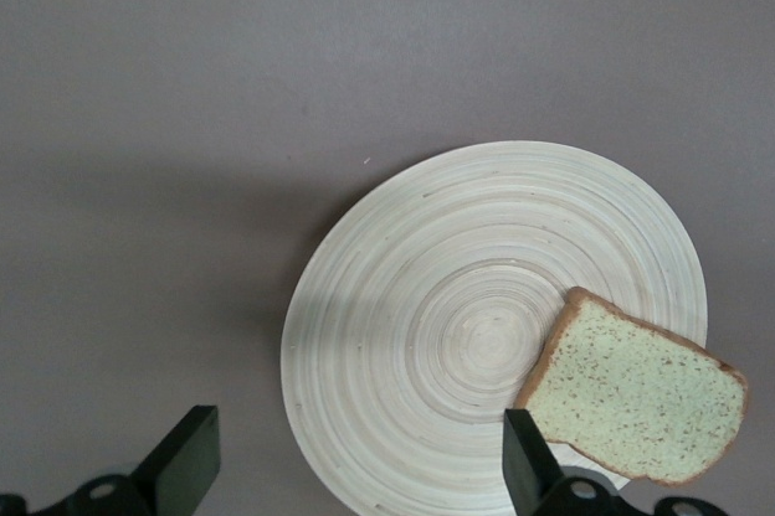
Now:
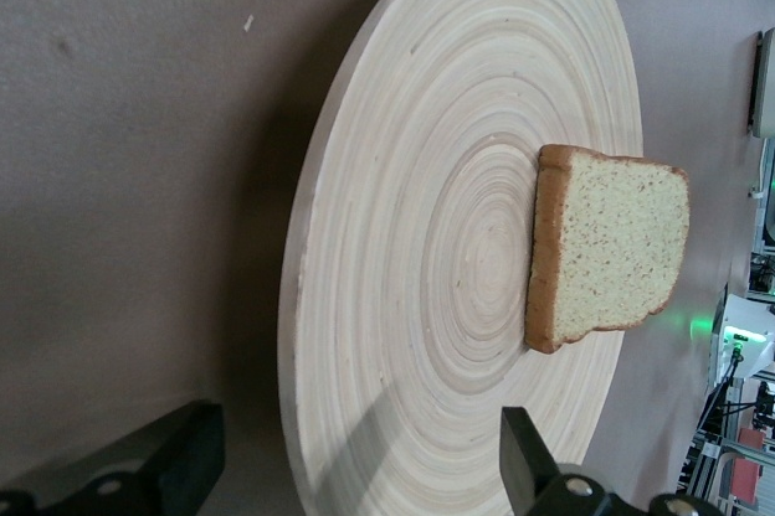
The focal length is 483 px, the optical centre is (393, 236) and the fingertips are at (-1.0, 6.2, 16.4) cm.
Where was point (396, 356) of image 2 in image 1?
[376, 345]
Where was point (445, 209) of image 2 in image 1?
[451, 286]
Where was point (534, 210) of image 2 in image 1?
[552, 328]
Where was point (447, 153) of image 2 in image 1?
[460, 255]
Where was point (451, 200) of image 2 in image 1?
[458, 284]
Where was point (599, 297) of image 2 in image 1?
[581, 422]
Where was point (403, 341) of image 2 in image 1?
[385, 340]
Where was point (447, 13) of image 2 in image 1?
[462, 182]
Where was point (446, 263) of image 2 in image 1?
[442, 318]
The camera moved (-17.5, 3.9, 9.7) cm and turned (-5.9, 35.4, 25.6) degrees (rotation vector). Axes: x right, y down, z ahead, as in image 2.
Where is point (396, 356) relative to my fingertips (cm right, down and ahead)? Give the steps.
In image 1: (376, 345)
Lens distortion: small
With the camera's turn undone = (376, 345) rotated by (5.9, -35.4, -25.6) degrees = (95, 383)
Shift in x = 95 − 396 = -301 px
Pixels from centre = 95 − 393 = -298 px
Depth = (focal length × move right − pixels from centre × move ahead) / shift = (483 × (-17.5) − (-298) × 9.7) / (-301) = (-8452.5 − (-2890.6)) / (-301) = -5561.9 / (-301) = 18.5 cm
Right of the camera = (x − centre x) × depth / focal length = (396 − 393) × 18.5 / 483 = 0.1 cm
Down from the camera = (y − centre y) × depth / focal length = (356 − 236) × 18.5 / 483 = 4.6 cm
Offset = (right, down, depth) − fingertips = (0.1, 4.6, 18.5) − (-1.0, 6.2, 16.4) = (1.1, -1.6, 2.1) cm
Would the fingertips close on that exact spot? no
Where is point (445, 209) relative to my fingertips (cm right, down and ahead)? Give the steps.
In image 1: (451, 286)
Lens distortion: small
With the camera's turn undone = (451, 286) rotated by (5.9, -35.4, -25.6) degrees = (149, 278)
Shift in x = 149 − 445 = -296 px
Pixels from centre = 149 − 393 = -244 px
Depth = (focal length × move right − pixels from centre × move ahead) / shift = (483 × (-17.5) − (-244) × 9.7) / (-296) = (-8452.5 − (-2366.8)) / (-296) = -6085.7 / (-296) = 20.6 cm
Right of the camera = (x − centre x) × depth / focal length = (445 − 393) × 20.6 / 483 = 2.2 cm
Down from the camera = (y − centre y) × depth / focal length = (209 − 236) × 20.6 / 483 = -1.2 cm
Offset = (right, down, depth) − fingertips = (2.2, -1.2, 20.6) − (-1.0, 6.2, 16.4) = (3.2, -7.4, 4.2) cm
Would the fingertips close on that exact spot? no
